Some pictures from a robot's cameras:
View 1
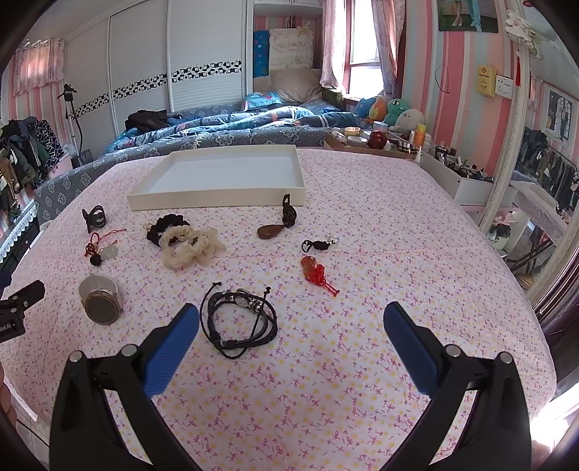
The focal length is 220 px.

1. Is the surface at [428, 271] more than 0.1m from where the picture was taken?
yes
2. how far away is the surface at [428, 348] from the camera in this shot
0.064m
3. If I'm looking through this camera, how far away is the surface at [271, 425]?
0.127m
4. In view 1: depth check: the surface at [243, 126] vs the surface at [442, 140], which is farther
the surface at [243, 126]
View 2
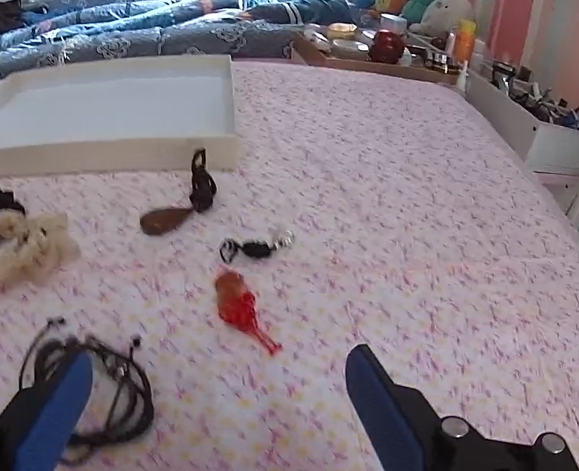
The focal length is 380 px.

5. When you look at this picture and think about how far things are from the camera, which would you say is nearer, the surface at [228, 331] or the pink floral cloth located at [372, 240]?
the surface at [228, 331]
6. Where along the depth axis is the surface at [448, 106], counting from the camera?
0.526m
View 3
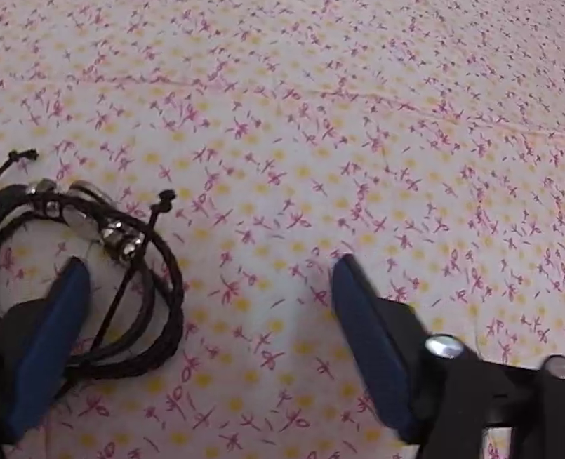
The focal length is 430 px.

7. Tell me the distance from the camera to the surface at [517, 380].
0.079m
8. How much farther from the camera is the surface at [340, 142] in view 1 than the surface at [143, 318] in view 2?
0.511m
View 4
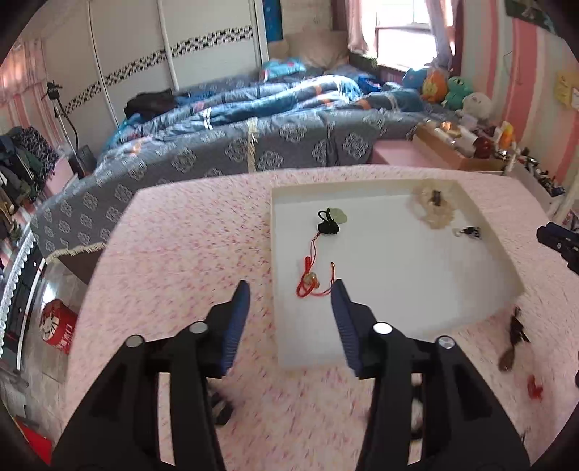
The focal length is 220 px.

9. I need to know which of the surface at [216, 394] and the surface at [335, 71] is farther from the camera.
the surface at [335, 71]
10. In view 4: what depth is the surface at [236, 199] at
0.359m
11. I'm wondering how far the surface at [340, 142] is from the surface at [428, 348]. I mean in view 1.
0.769m
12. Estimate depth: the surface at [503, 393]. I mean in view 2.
0.201m
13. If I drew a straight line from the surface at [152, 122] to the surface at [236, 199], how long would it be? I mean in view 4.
1.456m
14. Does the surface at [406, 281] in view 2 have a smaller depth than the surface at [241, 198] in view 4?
yes
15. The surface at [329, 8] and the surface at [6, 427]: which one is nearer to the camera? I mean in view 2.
the surface at [6, 427]
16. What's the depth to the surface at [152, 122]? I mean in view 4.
1.250m
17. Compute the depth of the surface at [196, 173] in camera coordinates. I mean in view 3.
0.151m
